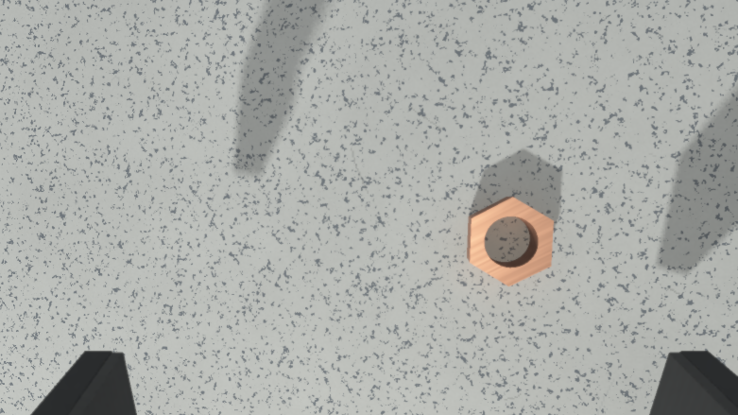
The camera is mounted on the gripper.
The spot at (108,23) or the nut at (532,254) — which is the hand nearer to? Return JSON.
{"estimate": "nut at (532,254)"}
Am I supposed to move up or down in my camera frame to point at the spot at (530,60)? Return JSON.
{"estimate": "up"}
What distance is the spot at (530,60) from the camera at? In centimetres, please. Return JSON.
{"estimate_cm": 12.5}
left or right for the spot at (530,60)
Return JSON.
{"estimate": "right"}
